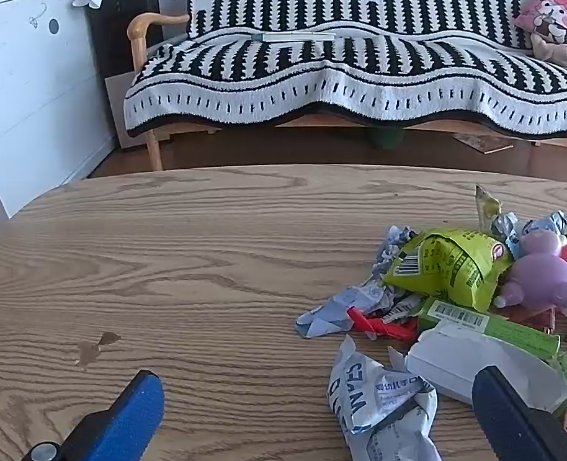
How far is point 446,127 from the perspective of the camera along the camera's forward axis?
3.277 ft

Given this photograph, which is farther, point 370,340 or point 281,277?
point 281,277

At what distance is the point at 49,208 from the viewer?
456mm

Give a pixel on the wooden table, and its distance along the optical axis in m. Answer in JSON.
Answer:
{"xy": [202, 259], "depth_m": 0.342}

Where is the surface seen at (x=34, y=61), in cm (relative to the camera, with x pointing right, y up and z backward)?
(-92.4, 63.9, -108.1)

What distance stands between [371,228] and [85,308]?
276mm

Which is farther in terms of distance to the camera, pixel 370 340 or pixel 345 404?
pixel 370 340

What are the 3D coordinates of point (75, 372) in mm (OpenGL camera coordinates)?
(-162, -104, -246)

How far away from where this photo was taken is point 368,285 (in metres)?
0.27

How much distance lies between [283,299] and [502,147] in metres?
1.65

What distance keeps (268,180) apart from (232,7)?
1.24 m

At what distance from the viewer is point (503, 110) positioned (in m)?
0.91

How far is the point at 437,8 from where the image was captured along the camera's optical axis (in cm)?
122.5

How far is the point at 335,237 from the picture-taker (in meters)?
0.35

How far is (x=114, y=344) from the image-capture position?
26.8 cm

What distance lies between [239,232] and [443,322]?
8.38 inches

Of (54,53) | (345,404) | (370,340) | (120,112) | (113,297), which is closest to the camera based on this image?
(345,404)

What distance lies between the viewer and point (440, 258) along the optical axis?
23.5cm

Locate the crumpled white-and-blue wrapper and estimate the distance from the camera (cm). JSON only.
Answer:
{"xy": [386, 432], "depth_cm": 15.8}
